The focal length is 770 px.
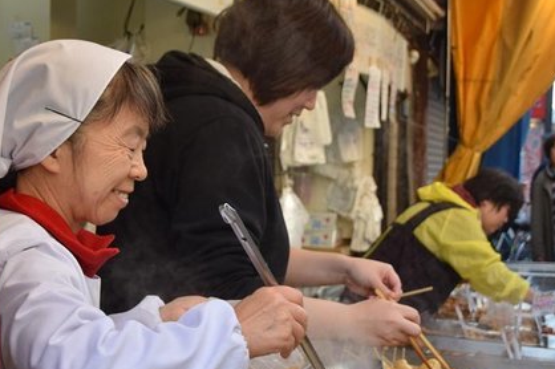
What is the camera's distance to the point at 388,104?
301 inches

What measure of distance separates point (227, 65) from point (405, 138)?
23.6 ft

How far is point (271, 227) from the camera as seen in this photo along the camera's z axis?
254 cm

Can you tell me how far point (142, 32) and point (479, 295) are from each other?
9.29 ft

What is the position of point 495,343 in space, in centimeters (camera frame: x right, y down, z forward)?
(111, 80, 388)

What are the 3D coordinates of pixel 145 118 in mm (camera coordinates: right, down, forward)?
(-289, -143, 1696)

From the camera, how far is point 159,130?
231 centimetres

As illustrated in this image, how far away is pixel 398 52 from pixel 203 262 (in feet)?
19.5

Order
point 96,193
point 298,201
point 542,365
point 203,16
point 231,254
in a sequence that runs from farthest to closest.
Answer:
point 298,201
point 203,16
point 542,365
point 231,254
point 96,193

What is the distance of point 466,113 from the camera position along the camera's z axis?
888 cm

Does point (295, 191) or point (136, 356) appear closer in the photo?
point (136, 356)

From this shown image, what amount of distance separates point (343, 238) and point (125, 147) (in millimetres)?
6056

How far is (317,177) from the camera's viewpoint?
7.43 metres

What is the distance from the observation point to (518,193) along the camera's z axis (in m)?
4.78

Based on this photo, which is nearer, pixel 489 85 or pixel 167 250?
pixel 167 250

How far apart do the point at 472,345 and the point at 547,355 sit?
0.37 metres

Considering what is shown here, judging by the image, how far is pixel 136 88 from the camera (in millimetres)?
1680

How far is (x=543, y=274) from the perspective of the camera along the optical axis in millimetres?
6683

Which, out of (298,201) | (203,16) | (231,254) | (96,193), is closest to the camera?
(96,193)

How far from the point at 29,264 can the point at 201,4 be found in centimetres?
215

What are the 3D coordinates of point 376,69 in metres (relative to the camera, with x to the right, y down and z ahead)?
(0.85, -0.99, 6.71)

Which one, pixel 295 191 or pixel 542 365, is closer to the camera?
pixel 542 365

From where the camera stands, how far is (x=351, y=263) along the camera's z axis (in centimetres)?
298
